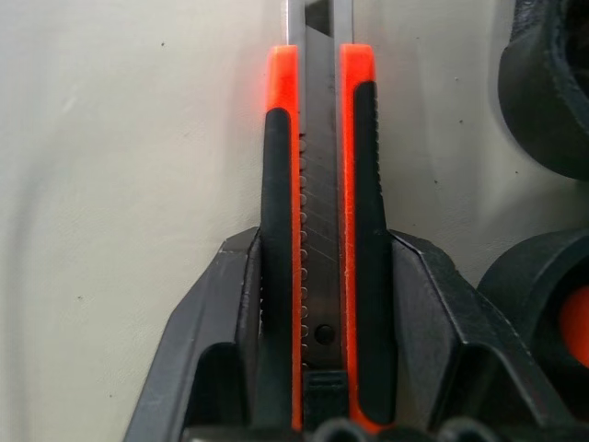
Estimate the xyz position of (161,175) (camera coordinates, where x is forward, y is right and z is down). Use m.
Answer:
(0.098, -0.036, -0.013)

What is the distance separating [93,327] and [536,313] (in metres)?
0.11

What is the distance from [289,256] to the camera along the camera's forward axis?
8.7 cm

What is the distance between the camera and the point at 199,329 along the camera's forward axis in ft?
0.21

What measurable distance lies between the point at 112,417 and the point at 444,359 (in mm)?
86

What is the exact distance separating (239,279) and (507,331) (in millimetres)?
50

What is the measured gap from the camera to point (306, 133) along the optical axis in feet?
0.32

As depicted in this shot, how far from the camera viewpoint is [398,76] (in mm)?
100

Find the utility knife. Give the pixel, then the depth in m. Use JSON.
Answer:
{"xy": [322, 231], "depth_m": 0.095}

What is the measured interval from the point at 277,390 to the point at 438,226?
0.06m

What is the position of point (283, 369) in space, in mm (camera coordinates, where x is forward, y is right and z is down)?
(85, -2, 35)

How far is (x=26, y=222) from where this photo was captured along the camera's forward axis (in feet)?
0.32

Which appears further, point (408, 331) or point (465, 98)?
point (465, 98)

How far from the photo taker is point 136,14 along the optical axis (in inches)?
3.90

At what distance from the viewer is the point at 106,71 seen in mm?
99

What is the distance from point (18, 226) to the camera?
0.317ft
